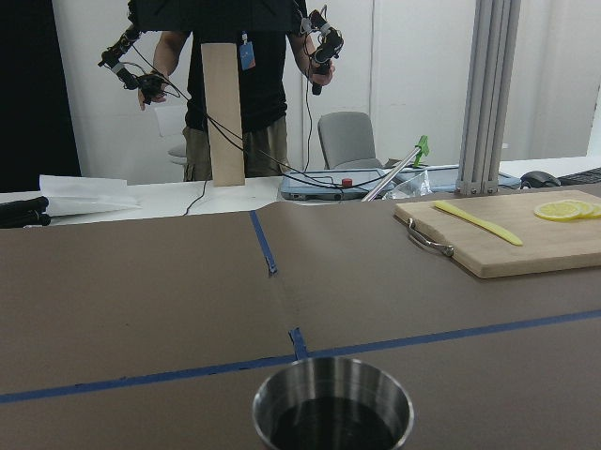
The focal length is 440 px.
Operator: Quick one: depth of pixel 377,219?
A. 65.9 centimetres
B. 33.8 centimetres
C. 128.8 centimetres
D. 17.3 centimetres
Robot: A
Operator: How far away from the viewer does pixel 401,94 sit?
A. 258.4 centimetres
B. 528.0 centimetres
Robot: A
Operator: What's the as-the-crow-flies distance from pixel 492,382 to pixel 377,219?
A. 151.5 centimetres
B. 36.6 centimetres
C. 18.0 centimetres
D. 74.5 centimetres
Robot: B
